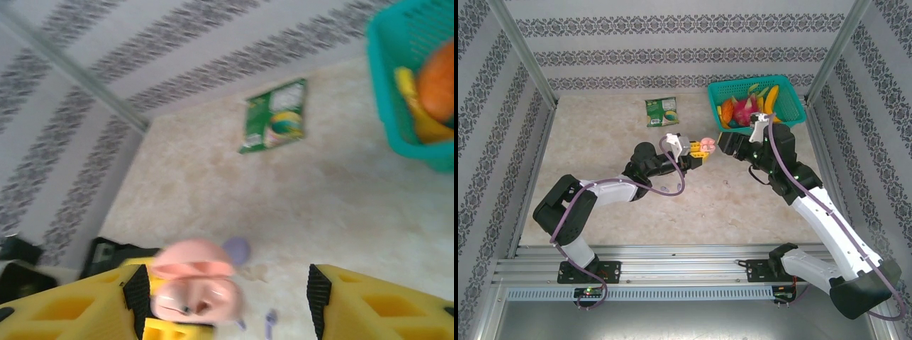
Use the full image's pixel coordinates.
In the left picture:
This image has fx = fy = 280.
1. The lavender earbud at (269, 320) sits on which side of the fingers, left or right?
right
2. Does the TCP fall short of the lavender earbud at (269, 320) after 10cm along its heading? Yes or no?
yes
